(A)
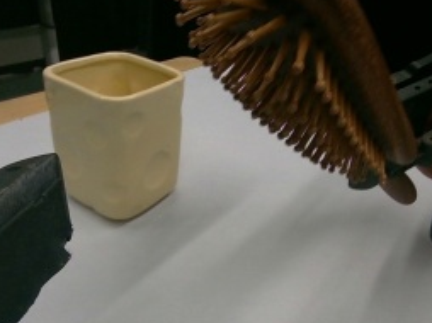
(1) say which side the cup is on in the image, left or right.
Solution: left
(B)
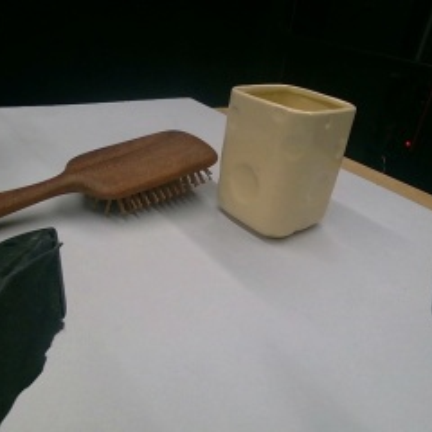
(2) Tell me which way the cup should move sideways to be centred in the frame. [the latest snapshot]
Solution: left
